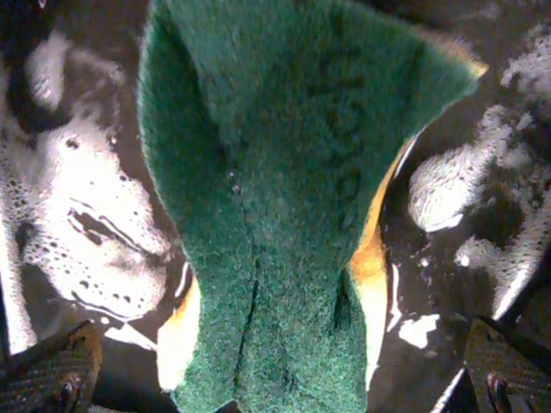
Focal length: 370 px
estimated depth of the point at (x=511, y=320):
0.12m.
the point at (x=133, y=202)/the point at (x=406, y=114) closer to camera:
The point at (x=406, y=114).
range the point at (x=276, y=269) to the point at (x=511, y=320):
0.09m.
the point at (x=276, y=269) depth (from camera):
0.09m.
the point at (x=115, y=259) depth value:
0.13m.
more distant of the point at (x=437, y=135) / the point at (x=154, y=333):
The point at (x=154, y=333).
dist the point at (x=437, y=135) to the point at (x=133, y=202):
0.10m.
